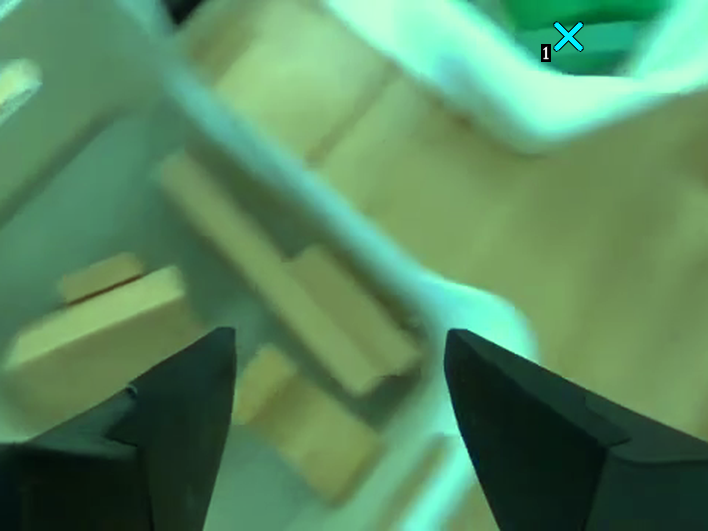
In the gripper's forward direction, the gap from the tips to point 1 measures 16.1 centimetres.
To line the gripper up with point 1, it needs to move 11.8 centimetres to the right.
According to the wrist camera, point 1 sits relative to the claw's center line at 8.4 centimetres up.
